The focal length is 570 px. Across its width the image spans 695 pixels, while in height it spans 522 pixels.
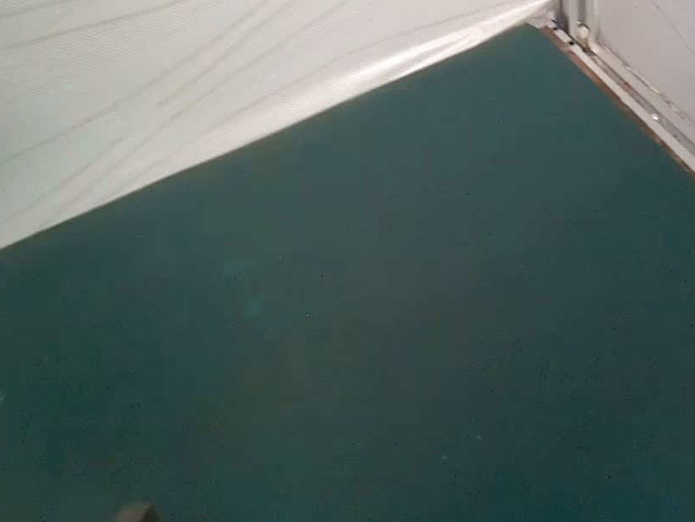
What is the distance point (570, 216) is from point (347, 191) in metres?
0.175

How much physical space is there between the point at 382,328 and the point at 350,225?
0.095m

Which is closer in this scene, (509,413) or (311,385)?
(509,413)

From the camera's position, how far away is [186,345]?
41.4 cm

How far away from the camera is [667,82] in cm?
39.5

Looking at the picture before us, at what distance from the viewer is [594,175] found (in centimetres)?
38.5

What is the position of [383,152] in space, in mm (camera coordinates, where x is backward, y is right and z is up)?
(-471, 33, 85)

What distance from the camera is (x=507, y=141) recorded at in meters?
0.433

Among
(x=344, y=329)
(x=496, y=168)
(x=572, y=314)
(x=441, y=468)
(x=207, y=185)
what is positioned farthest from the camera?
(x=207, y=185)

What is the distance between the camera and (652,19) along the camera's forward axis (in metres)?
0.385

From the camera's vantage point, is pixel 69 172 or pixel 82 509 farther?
pixel 69 172

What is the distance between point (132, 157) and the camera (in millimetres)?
544

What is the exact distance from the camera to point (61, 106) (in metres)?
0.503

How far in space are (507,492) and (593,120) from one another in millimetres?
274

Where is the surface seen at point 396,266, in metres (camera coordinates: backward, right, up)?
(-0.394, 0.037, -0.002)

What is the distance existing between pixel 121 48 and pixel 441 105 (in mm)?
264

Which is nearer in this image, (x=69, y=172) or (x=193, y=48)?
(x=193, y=48)

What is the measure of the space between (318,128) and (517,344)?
11.04 inches

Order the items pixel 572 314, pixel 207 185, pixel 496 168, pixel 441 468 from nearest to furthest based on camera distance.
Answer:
pixel 441 468 → pixel 572 314 → pixel 496 168 → pixel 207 185

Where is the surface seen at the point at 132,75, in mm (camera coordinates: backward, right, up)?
(-494, -173, 145)

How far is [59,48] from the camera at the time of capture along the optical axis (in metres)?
0.473

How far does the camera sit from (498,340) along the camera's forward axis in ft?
1.097

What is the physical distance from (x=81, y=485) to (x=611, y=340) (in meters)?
0.320
